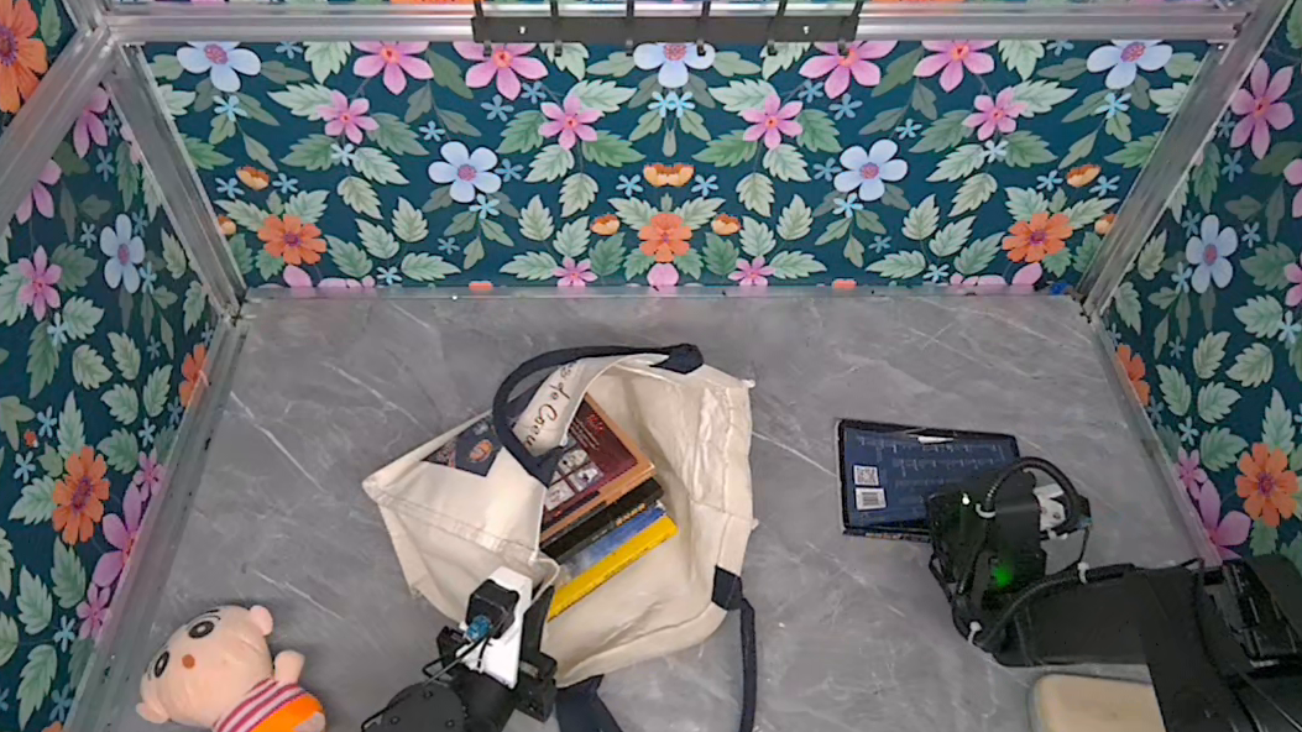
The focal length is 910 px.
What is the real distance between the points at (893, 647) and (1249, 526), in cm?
43.0
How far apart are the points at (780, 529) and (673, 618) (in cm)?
18.1
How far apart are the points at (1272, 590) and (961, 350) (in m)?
0.673
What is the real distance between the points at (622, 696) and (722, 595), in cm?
14.2
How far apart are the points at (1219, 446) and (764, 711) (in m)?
0.618
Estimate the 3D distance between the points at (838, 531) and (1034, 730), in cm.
26.5
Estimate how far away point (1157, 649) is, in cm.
52.1
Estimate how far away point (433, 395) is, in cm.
112.3
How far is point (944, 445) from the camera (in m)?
1.039
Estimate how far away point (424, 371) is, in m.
1.143
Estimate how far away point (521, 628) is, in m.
0.695
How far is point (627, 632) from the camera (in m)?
0.883
